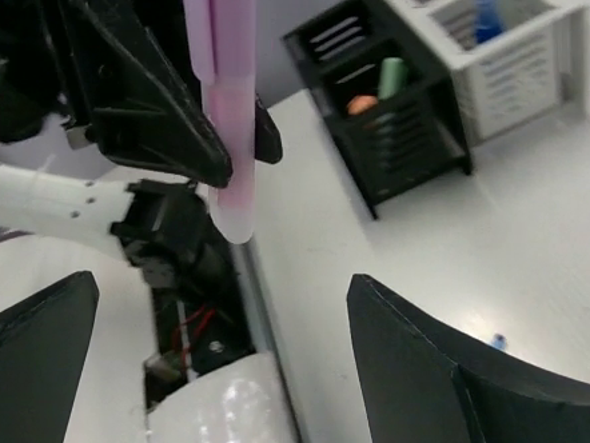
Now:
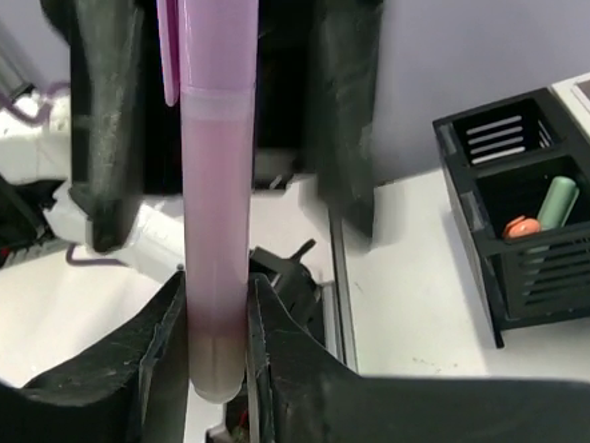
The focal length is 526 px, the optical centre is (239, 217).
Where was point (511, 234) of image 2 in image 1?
[352, 111]
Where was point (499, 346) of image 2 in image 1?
[375, 218]
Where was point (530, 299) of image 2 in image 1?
[389, 168]
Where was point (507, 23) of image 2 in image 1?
out of view
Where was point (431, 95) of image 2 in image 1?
[285, 19]
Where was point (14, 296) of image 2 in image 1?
out of view
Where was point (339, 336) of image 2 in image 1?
[244, 249]
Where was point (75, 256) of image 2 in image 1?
out of view
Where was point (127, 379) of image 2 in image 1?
on the gripper
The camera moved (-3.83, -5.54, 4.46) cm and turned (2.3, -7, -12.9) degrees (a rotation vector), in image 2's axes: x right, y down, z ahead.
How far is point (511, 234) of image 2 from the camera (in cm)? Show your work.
Same point in image 1: (352, 111)
Lens distortion: small
Without the rotation = (352, 111) rotated by (-2.3, 7, 12.9) degrees = (439, 165)
Parallax in x = 439 - 511 = -72 px
Pixels from centre = 439 - 239 = 200 px
Depth = (focal length · move right - pixels from centre · move ahead) / parallax = (526 · (-3.83) - 200 · 4.46) / (-72) = (-2014.58 - 892) / (-72) = -2906.58 / (-72) = 40.4 cm
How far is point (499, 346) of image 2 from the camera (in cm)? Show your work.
Same point in image 1: (375, 218)
Lens distortion: small
Without the rotation = (375, 218) rotated by (-2.3, 7, 12.9) degrees = (440, 278)
Parallax in y = 278 - 346 = -68 px
Pixels from centre = 278 - 217 = 61 px
Depth = (focal length · move down - pixels from centre · move ahead) / parallax = (526 · (-5.54) - 61 · 4.46) / (-68) = (-2914.04 - 272.06) / (-68) = -3186.1 / (-68) = 46.9 cm
